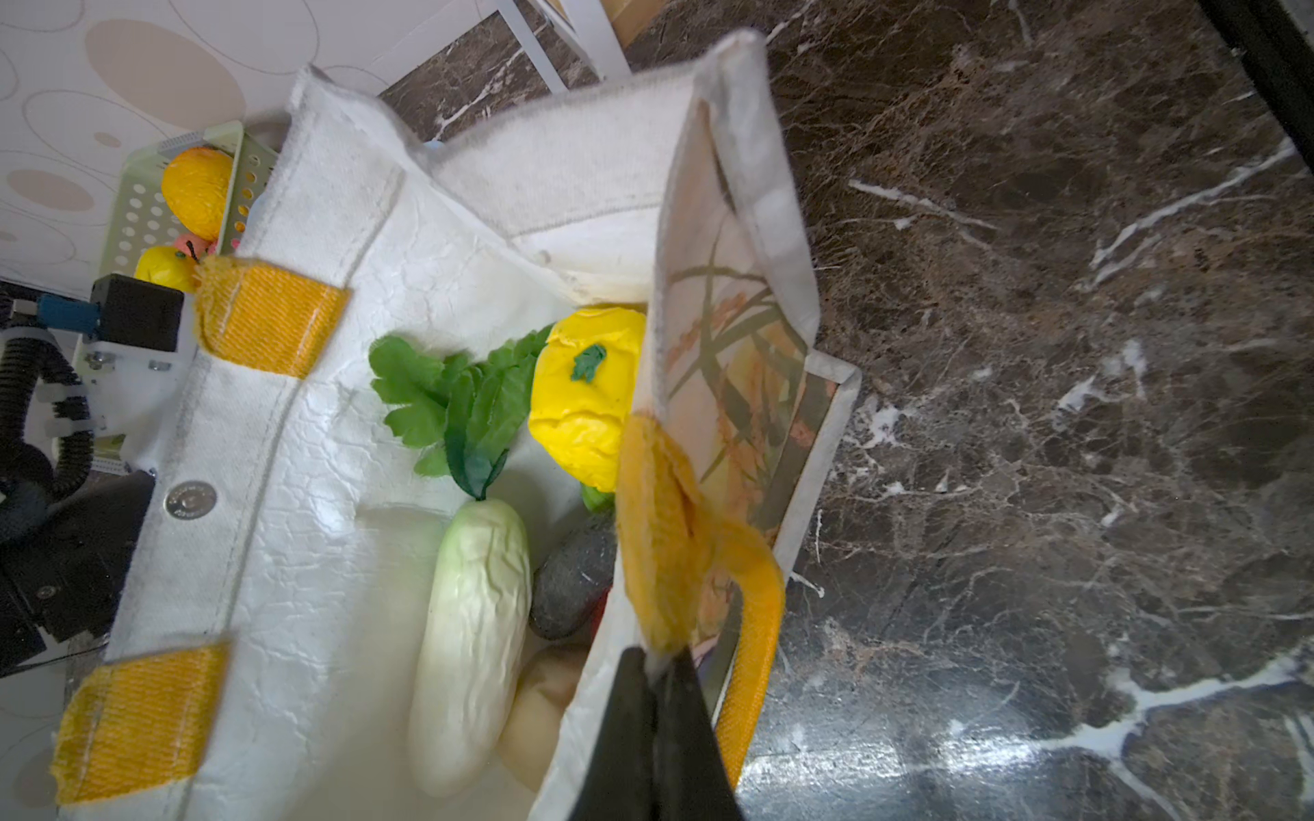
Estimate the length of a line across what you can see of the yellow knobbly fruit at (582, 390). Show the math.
True size ≈ 5.6 cm
Opposite edges: (567, 472), (598, 308)
Apparent size = √((598 - 567)² + (472 - 308)²) = 167 px
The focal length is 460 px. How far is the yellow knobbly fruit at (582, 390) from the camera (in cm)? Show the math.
Depth = focal length × true size / apparent size = 460 × 5.6 / 167 = 15.4 cm
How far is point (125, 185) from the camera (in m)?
0.475
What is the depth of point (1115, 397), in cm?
22.6
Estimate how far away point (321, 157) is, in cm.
13.5
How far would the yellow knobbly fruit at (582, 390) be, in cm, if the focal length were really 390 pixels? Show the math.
Depth = focal length × true size / apparent size = 390 × 5.6 / 167 = 13.1 cm
